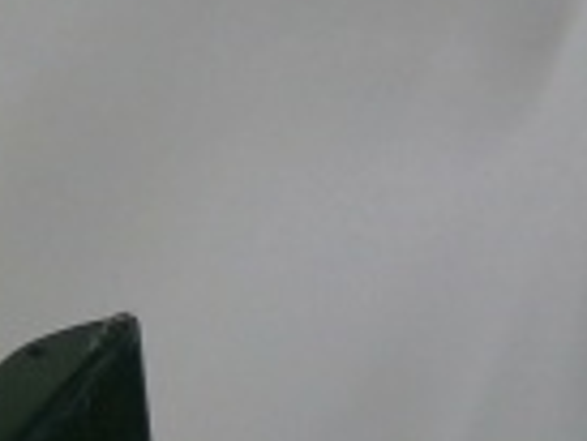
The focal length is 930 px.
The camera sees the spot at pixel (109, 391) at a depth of 90 millimeters.
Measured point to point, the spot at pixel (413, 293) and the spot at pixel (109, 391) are 136 millimeters apart.
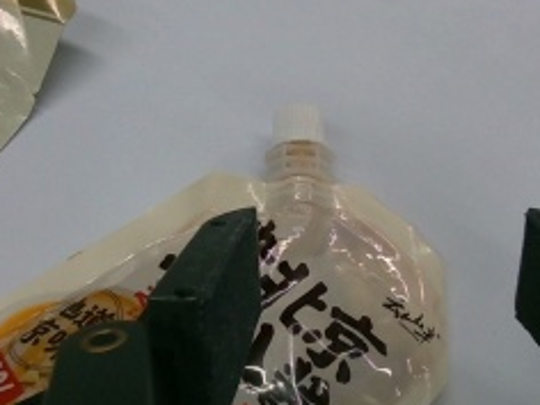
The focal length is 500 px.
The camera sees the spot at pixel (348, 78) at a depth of 199 millimeters.
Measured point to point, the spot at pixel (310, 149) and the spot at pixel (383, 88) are 49 millimeters apart.
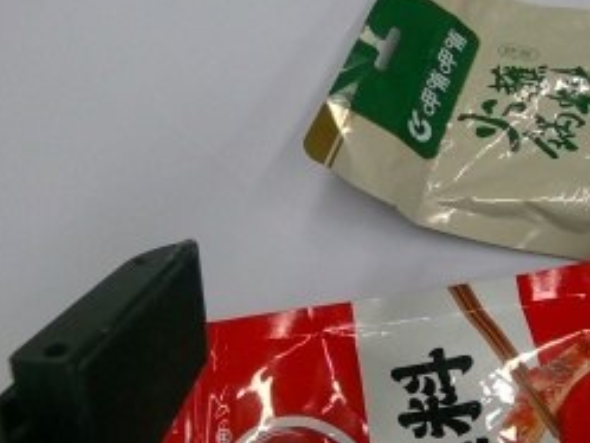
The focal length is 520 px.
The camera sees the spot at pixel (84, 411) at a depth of 65 millimeters.
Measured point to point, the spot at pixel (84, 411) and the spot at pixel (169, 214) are 159 millimeters apart.
